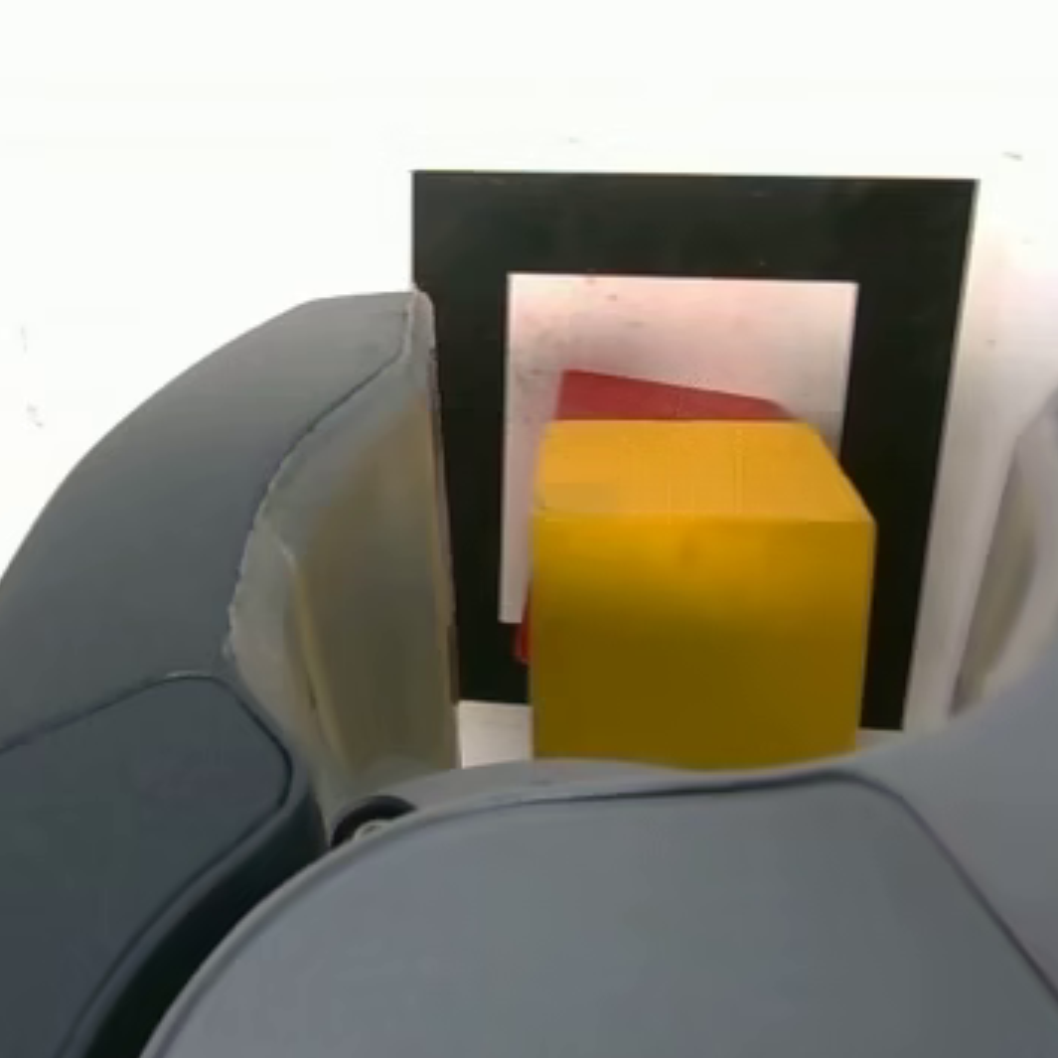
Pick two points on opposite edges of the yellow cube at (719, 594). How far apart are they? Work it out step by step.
Actual size ≈ 4.1 cm
Endpoints: (534, 594), (868, 594)
Size in the image = 868 − 534 = 334 px
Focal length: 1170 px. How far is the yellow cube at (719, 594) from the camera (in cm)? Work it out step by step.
Depth = focal length × actual size ÷ size in the image = 1170 × 4.1 ÷ 334 = 14.4 cm
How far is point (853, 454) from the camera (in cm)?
21.3
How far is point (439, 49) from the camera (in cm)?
20.4
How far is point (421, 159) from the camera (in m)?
0.210
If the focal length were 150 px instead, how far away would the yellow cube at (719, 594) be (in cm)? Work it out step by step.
Depth = focal length × actual size ÷ size in the image = 150 × 4.1 ÷ 334 = 1.8 cm
